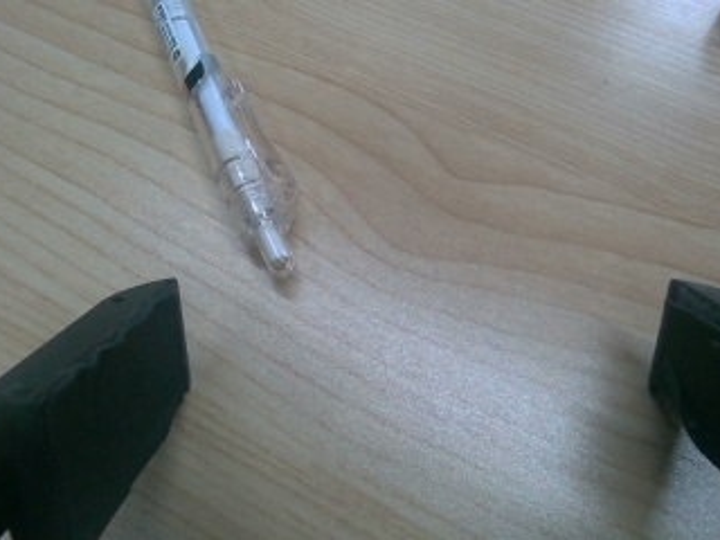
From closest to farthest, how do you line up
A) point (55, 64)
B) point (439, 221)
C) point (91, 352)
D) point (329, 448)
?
point (91, 352)
point (329, 448)
point (439, 221)
point (55, 64)

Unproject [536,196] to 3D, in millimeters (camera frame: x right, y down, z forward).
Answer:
(43, -18, 117)

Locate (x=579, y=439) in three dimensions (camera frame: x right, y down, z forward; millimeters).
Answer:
(42, 33, 92)

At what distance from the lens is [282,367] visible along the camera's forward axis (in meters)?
0.100

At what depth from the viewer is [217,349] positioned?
102 mm

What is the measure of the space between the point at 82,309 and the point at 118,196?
0.097 feet

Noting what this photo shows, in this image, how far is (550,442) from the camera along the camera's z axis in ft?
0.303

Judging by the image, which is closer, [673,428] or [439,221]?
[673,428]

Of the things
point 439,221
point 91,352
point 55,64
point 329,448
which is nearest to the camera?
point 91,352

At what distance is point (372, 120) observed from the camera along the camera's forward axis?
12.9cm

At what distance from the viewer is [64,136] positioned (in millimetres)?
129

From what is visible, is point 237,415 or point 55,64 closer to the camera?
point 237,415

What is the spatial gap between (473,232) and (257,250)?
5.0 centimetres

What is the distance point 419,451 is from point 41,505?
60mm

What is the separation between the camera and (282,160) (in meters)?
0.124

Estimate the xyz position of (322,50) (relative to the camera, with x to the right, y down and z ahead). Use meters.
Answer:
(-0.011, -0.064, 0.142)

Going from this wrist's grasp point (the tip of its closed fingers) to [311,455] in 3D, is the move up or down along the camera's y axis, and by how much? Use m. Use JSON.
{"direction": "down", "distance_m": 0.029}

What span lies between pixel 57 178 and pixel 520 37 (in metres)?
0.132

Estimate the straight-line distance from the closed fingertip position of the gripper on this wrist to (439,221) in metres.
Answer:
0.019

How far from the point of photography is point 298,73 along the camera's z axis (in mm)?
138

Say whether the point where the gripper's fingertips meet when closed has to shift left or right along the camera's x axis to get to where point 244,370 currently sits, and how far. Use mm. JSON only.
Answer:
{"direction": "left", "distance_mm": 36}

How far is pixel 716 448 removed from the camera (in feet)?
0.235

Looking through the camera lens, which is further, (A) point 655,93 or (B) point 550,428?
(A) point 655,93

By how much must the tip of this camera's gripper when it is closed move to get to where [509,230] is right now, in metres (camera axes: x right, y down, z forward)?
(0.023, -0.016, 0.001)

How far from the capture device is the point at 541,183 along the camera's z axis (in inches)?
4.67

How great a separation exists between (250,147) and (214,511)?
0.078m

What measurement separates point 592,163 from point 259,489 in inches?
4.20
